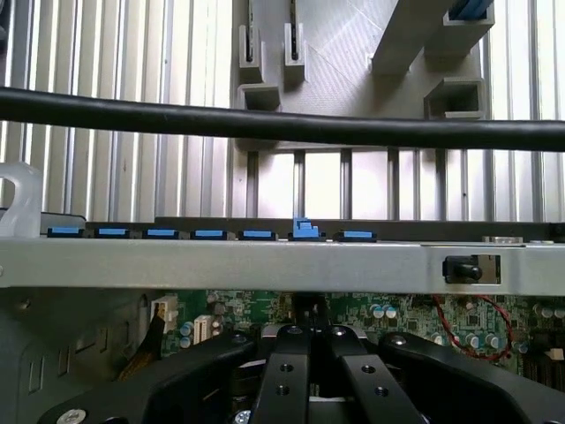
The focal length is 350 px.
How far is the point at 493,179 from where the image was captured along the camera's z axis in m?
0.290

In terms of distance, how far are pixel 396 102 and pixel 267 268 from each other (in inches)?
8.96

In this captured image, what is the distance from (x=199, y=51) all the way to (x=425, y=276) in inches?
10.83

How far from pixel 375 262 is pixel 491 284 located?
0.040m

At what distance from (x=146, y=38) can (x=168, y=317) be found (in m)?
0.240

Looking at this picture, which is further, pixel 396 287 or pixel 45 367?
pixel 45 367

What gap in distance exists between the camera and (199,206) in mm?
292

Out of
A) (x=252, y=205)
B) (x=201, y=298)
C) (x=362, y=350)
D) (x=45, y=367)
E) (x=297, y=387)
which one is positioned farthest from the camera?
(x=252, y=205)

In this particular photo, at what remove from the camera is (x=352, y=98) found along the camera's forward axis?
289 millimetres

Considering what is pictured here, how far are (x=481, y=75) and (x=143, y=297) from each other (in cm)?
33.3

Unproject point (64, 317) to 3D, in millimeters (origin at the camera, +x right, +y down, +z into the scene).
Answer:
(-106, 49, 167)

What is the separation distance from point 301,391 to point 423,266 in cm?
6.2

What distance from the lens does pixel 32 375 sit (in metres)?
0.148

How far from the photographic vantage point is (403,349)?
0.103 metres

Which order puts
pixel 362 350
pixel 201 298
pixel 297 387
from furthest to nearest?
pixel 201 298 → pixel 362 350 → pixel 297 387

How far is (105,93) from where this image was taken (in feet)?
0.991

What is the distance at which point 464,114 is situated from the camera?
248 mm

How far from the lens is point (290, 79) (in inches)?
11.43

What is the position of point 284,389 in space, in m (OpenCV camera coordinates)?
(0.001, 0.040, 0.081)

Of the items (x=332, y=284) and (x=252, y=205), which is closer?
(x=332, y=284)

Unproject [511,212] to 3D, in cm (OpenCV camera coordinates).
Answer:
(19.2, -0.3, 28.7)

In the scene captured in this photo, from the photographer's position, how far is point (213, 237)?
14.0cm

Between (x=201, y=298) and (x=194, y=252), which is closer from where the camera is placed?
(x=194, y=252)
